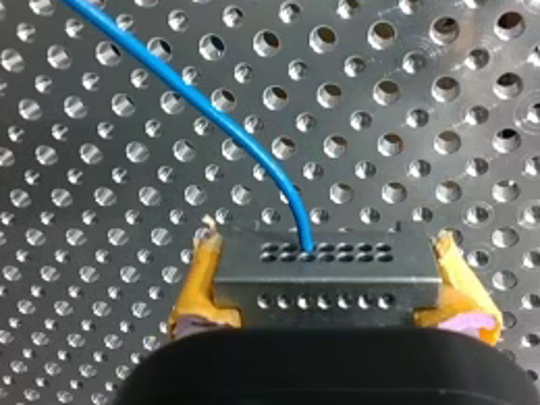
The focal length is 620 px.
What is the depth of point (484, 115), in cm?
21.6
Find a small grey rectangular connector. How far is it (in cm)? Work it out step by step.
Position in the image: (360, 283)
Opposite edges: (217, 278), (439, 281)
Size in the image = √((439 − 217)² + (281 − 278)²) = 222 px
Actual size ≈ 4.0 cm
Distance from the camera = focal length × actual size ÷ size in the image = 620 × 4.0 ÷ 222 = 11.2 cm
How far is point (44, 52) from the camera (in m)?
0.234
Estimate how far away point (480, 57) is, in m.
0.206
